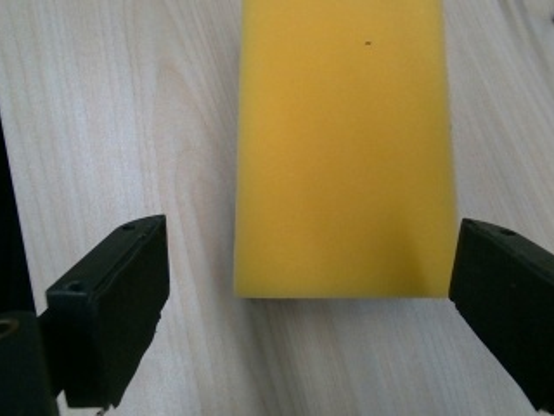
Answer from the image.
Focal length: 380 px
Pick the farther one: the sponge located at (345, 148) or the point at (64, 214). Reply in plain English.
Comparing the point at (64, 214) and the sponge located at (345, 148), the more distant object is the point at (64, 214).
Work out how far the point at (528, 337) is from the camera's viewpoint. Reply in plain English.
As far as I can tell, the point at (528, 337) is 0.071 m from the camera.
I want to know how far the point at (504, 108) is from the camera. Reply in plain English.
The point at (504, 108) has a depth from the camera of 0.161 m.
Quick one: depth of the point at (175, 26)? Reply in plain English.
The point at (175, 26) sits 0.161 m from the camera.
Camera-to-point at (6, 73) range? Reply in plain English.
From the viewpoint of this photo, the point at (6, 73) is 0.154 m away.
distance from camera to the point at (442, 210)? Reply in plain English.
The distance between the lens and the point at (442, 210) is 0.117 m.
Estimate the distance from the camera to the point at (397, 354). Reply in plain English.
The point at (397, 354) lies at roughly 0.143 m from the camera.
